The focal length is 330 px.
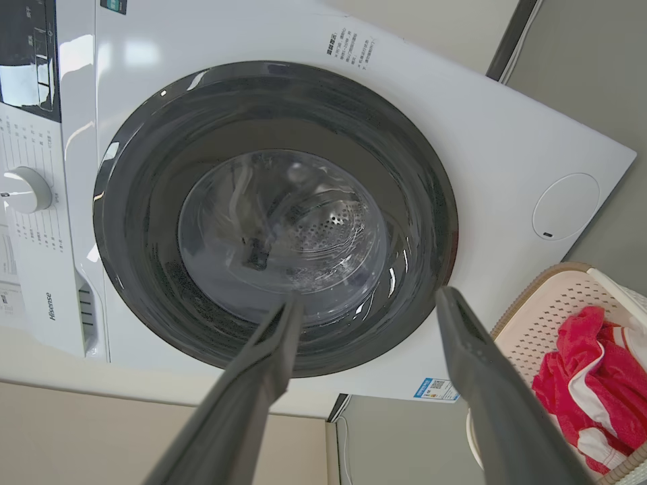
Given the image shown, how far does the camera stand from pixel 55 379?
135.7 cm

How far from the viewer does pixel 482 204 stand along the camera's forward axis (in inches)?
19.31

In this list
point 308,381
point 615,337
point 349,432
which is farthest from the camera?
point 349,432

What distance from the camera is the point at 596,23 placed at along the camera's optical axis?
627 millimetres

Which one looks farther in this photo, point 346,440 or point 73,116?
point 346,440

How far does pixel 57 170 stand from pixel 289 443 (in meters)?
1.562

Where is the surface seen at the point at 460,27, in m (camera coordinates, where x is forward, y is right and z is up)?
(0.861, 0.358, 0.564)

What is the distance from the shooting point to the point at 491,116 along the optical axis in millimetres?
435

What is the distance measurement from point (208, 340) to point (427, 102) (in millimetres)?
500

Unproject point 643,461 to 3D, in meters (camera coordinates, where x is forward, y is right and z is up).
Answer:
(0.242, 0.290, -0.199)

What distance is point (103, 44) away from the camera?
0.414 m

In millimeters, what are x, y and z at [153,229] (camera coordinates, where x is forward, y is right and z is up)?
(497, -235, 17)

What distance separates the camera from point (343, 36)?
1.274 ft

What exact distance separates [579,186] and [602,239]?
105mm

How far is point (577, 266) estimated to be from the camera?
1.210ft

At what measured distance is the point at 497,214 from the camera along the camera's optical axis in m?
0.499

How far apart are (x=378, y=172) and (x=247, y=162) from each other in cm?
18.3

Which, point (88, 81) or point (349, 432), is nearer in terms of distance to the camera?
point (88, 81)

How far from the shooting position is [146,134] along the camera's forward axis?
16.52 inches

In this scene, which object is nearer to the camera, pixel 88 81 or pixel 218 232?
pixel 88 81

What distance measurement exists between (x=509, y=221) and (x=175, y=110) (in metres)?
0.489

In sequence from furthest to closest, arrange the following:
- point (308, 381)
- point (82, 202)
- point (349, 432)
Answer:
1. point (349, 432)
2. point (308, 381)
3. point (82, 202)

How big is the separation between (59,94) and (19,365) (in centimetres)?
134.9
